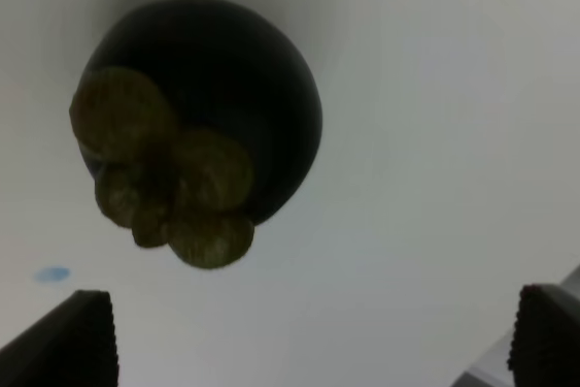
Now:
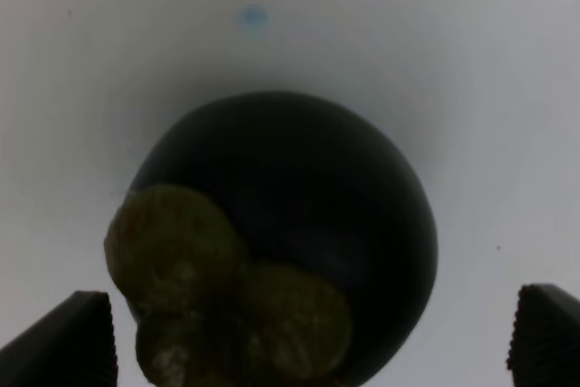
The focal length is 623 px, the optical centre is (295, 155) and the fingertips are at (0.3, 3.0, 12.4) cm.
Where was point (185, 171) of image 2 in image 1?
[130, 58]
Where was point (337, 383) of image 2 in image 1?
[246, 219]
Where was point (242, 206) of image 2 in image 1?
[177, 86]
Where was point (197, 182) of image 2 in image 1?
[142, 66]
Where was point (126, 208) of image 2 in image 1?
[86, 84]
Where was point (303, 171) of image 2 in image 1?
[223, 62]
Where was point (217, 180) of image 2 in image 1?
[157, 65]
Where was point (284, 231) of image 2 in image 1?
[208, 105]
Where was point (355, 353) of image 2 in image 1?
[260, 195]
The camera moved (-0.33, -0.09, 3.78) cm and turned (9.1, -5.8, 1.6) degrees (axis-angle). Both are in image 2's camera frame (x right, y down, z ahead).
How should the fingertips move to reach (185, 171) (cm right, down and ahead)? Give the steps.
Same point in image 1: (130, 58)
Lens distortion: small, but there's too little parallax to triangulate reliably
Depth by eye ≈ 11.1 cm
Right of the camera = (x − centre x) × depth ÷ focal length = (185 − 295) × 11.1 ÷ 623 = -2.0 cm
Down from the camera = (y − centre y) × depth ÷ focal length = (171 − 155) × 11.1 ÷ 623 = 0.3 cm
Offset = (right, down, depth) − fingertips = (-2.0, 0.3, 11.1) − (0.3, 3.0, 12.4) = (-2.3, -2.7, -1.3) cm
Is that point where the fingertips would close? no
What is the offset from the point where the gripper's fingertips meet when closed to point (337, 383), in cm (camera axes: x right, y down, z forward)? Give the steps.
Same point in image 1: (246, 219)
Lens distortion: small
Corrected for the turn = (246, 219) rotated by (-9.1, 5.8, -1.6) degrees = (312, 322)
Disparity in y = 322 − 383 = -61 px
Pixels from centre = 322 − 155 = 167 px
Depth = (focal length × move down − pixels from centre × move ahead) ÷ disparity = (623 × (-0.09) − 167 × 3.78) ÷ (-61) = (-56.07 − 631.26) ÷ (-61) = -687.33 ÷ (-61) = 11.3 cm
Right of the camera = (x − centre x) × depth ÷ focal length = (337 − 295) × 11.3 ÷ 623 = 0.8 cm
Down from the camera = (y − centre y) × depth ÷ focal length = (383 − 155) × 11.3 ÷ 623 = 4.1 cm
Offset = (right, down, depth) − fingertips = (0.8, 4.1, 11.3) − (0.3, 3.0, 12.4) = (0.5, 1.1, -1.1) cm
Is that point where the fingertips would close? yes
